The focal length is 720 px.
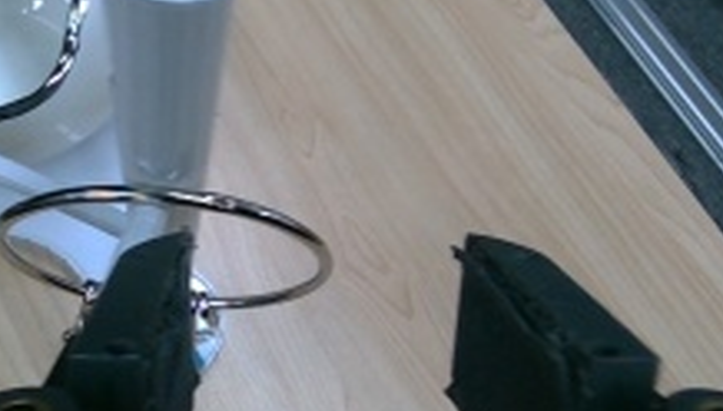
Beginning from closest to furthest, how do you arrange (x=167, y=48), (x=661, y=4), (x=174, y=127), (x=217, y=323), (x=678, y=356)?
(x=167, y=48) < (x=174, y=127) < (x=217, y=323) < (x=678, y=356) < (x=661, y=4)

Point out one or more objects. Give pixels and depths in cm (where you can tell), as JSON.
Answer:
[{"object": "white stand", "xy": [167, 48], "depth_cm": 10.5}, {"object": "metal key ring", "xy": [270, 299]}]

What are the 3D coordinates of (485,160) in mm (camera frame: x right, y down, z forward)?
(67, -24, 413)

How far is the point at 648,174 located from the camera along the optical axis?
1.438 ft

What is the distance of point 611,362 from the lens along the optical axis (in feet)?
0.243

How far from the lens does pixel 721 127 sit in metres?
1.267

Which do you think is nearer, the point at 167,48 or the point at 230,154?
the point at 167,48

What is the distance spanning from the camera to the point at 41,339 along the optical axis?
12.34 inches

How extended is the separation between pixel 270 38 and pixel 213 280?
145 mm

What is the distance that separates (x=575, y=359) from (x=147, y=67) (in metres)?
0.074

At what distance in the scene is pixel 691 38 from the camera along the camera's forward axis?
132.3cm

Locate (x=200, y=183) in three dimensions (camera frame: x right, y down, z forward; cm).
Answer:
(-3.5, -0.5, 15.5)

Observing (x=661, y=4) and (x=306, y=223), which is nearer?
(x=306, y=223)

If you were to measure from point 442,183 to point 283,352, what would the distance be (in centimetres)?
12.9

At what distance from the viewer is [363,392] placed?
1.133 ft

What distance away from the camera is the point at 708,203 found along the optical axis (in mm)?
1208

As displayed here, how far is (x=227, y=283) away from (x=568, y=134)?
0.217 meters

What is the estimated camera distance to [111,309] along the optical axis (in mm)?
79
